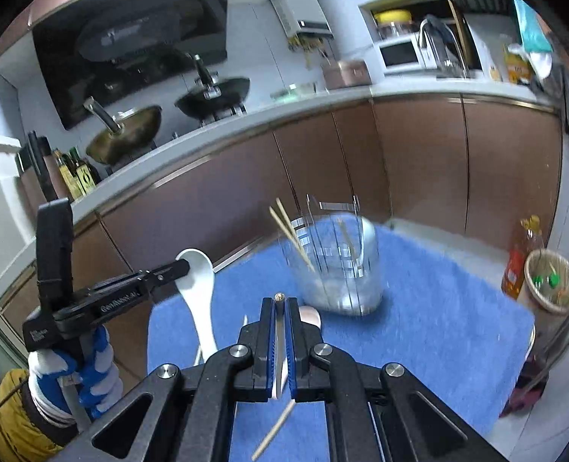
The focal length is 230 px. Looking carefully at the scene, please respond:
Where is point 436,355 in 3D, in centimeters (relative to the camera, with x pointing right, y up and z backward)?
(20.9, -16.4, -23.1)

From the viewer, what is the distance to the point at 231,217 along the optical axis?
2.216 feet

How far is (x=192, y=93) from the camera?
0.70 m

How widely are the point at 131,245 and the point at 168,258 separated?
11.3cm

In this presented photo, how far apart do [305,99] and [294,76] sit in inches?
31.72

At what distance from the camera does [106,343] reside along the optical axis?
136 mm

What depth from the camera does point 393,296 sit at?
34.8 centimetres

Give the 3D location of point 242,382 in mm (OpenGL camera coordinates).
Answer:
(-14, -50, -64)

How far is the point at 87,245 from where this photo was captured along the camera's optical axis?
438mm

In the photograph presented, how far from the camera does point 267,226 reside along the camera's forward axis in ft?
2.48

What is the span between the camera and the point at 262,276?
504 mm

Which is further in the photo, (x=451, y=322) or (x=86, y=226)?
(x=86, y=226)

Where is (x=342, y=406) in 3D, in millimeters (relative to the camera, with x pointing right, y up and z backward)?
(17, -49, -50)

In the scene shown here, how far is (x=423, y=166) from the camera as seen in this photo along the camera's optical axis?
0.91 meters

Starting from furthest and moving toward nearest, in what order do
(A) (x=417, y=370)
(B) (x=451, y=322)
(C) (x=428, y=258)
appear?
1. (C) (x=428, y=258)
2. (B) (x=451, y=322)
3. (A) (x=417, y=370)

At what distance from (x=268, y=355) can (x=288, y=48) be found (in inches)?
66.93

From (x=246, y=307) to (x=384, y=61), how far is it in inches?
65.19

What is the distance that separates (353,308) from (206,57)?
4.177ft

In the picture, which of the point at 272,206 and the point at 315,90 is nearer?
the point at 272,206

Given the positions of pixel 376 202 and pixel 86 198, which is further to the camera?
pixel 376 202

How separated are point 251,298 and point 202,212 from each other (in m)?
0.30

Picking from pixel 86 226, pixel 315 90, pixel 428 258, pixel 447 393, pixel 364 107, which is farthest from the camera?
pixel 315 90

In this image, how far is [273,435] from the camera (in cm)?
20.5
